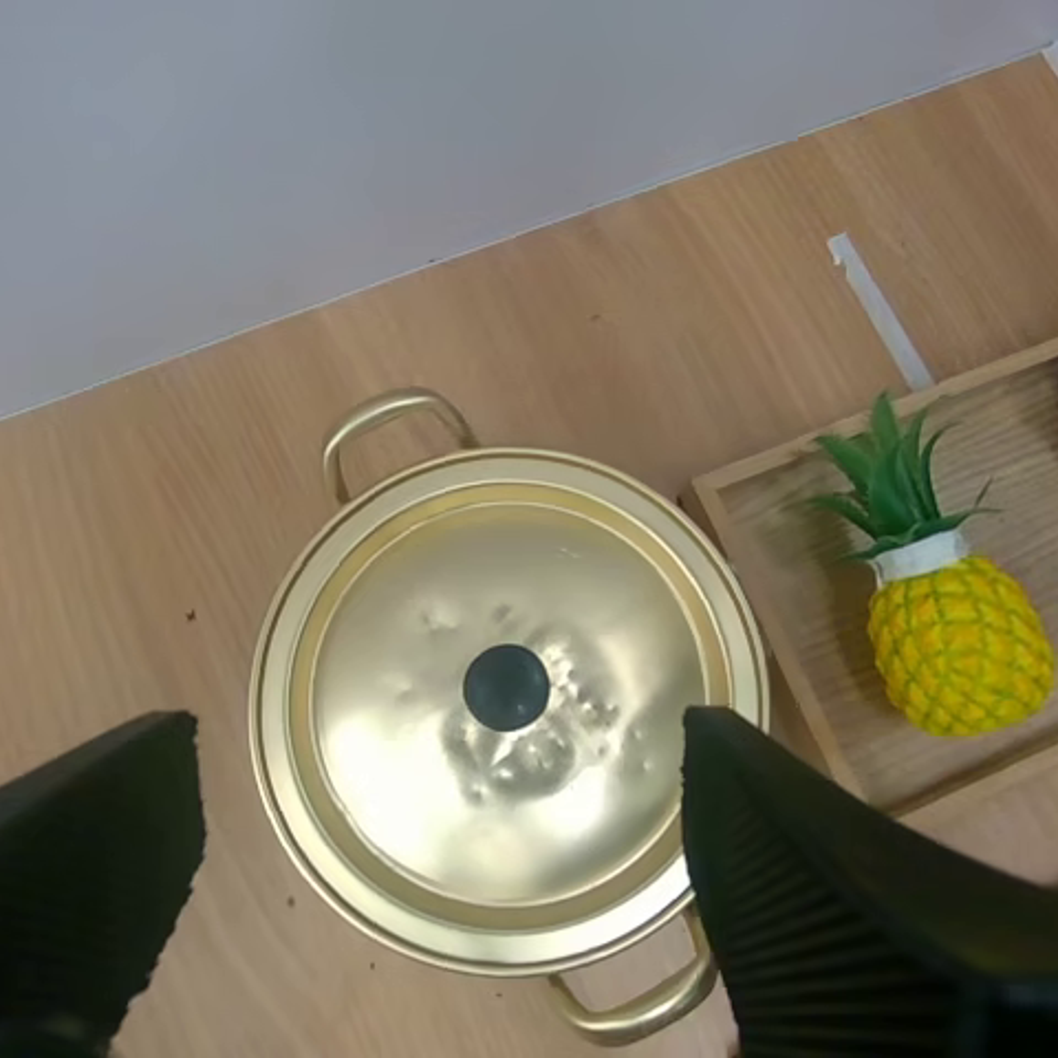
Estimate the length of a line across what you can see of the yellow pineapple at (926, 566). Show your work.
True size ≈ 11.9 cm
Opposite edges: (869, 430), (993, 727)
Size in pixels = √((993 - 869)² + (727 - 430)²) = 322 px
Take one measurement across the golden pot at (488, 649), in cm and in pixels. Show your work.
True size ≈ 17.1 cm
Opposite edges: (415, 957), (622, 474)
Size in pixels = √((622 - 415)² + (957 - 474)²) = 525 px
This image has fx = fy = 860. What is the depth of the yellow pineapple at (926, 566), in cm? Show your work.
Depth = focal length · true size / size in pixels = 860 · 11.9 / 322 = 31.8 cm
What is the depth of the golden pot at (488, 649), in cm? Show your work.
Depth = focal length · true size / size in pixels = 860 · 17.1 / 525 = 28.0 cm
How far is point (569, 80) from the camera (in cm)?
33.1
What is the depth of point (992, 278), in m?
0.416
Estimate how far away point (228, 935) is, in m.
0.328
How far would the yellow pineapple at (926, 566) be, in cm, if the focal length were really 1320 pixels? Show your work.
Depth = focal length · true size / size in pixels = 1320 · 11.9 / 322 = 48.8 cm
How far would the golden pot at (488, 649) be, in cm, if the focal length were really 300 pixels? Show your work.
Depth = focal length · true size / size in pixels = 300 · 17.1 / 525 = 9.8 cm
